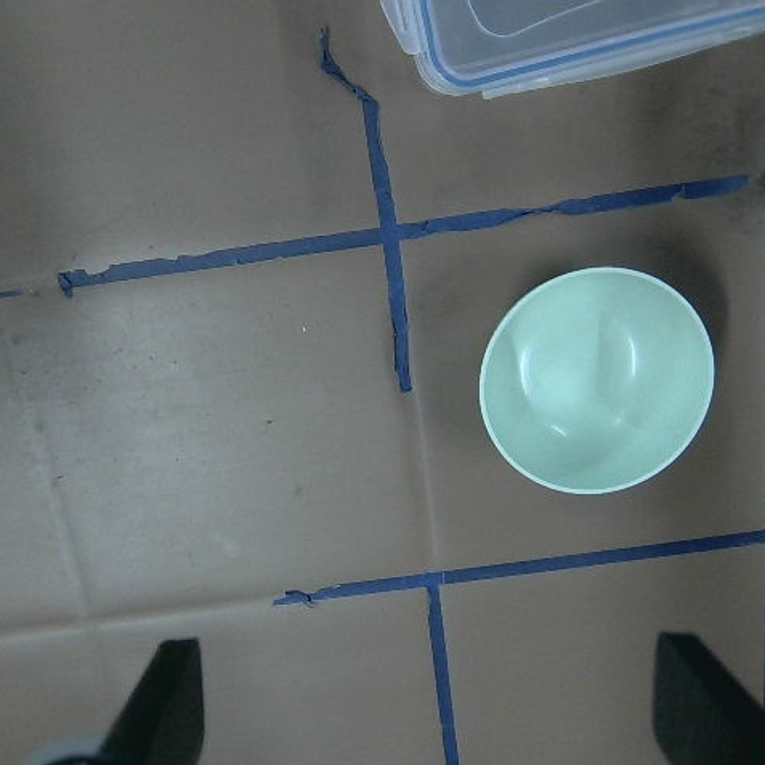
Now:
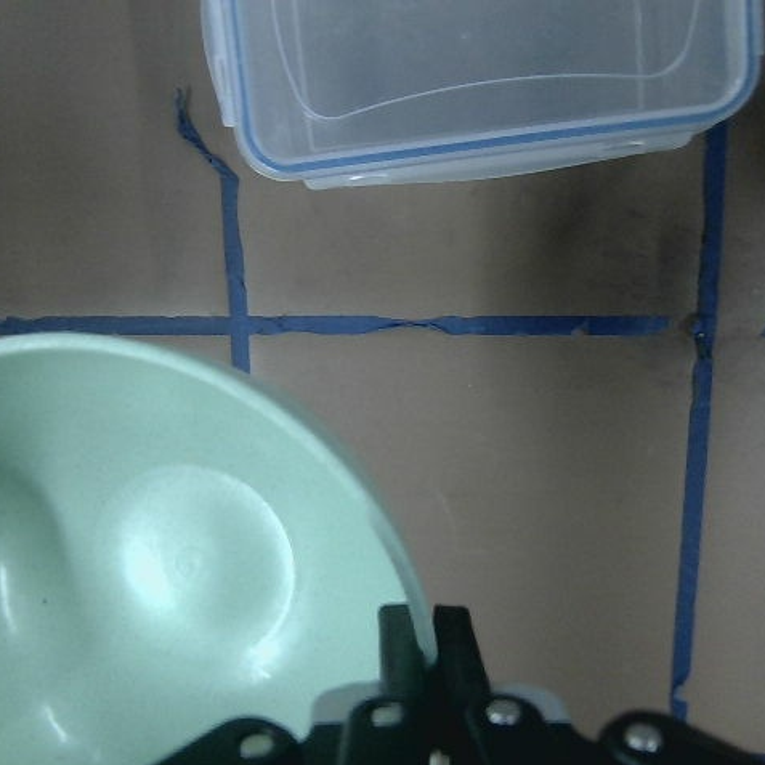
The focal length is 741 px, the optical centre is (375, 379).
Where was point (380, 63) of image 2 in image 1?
out of view
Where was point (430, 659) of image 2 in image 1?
on the gripper
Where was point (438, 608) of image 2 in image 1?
on the gripper
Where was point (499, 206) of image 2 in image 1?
[604, 99]
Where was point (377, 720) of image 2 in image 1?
on the gripper
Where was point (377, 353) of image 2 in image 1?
[511, 240]
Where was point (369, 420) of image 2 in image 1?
[509, 299]
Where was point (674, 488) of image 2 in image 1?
[761, 316]
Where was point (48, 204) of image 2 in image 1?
[207, 148]
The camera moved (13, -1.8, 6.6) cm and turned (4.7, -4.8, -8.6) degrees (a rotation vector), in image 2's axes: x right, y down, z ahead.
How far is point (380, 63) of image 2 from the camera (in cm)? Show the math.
Same point in image 1: out of view, so can't triangulate
Depth by eye ≈ 35.7 cm
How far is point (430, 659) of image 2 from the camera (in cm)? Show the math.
Same point in image 1: it moves with the camera, so can't triangulate
Depth by eye ≈ 13.8 cm
